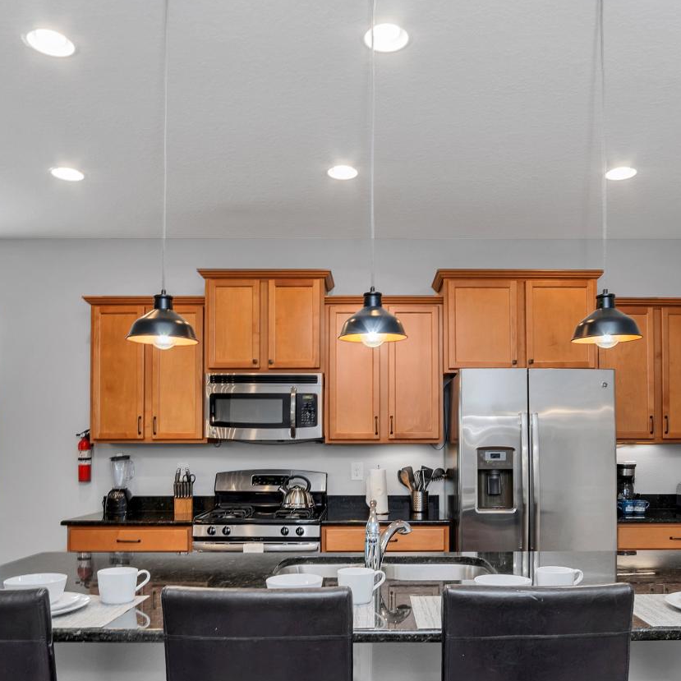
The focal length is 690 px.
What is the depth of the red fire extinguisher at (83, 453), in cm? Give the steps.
Opposite edges: (84, 430), (86, 483)
Physical span ~ 36.1 cm
Span in the image = sqrt((86 - 84)**2 + (483 - 430)**2) = 53 px
Distance = focal length * physical span / span in the image = 690 * 36.1 / 53 = 470.0 cm
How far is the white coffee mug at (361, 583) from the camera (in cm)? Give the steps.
Opposite edges: (337, 581), (384, 581)
Physical span ~ 12.4 cm
Span in the image = 384 - 337 = 47 px
Distance = focal length * physical span / span in the image = 690 * 12.4 / 47 = 182.0 cm
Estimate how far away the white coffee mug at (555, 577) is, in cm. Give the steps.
Opposite edges: (534, 575), (583, 576)
Physical span ~ 12.8 cm
Span in the image = sqrt((583 - 534)**2 + (576 - 575)**2) = 49 px
Distance = focal length * physical span / span in the image = 690 * 12.8 / 49 = 180.2 cm
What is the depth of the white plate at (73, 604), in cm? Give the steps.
Opposite edges: (50, 607), (91, 596)
Physical span ~ 10.7 cm
Span in the image = sqrt((91 - 50)**2 + (607 - 596)**2) = 42 px
Distance = focal length * physical span / span in the image = 690 * 10.7 / 42 = 175.8 cm
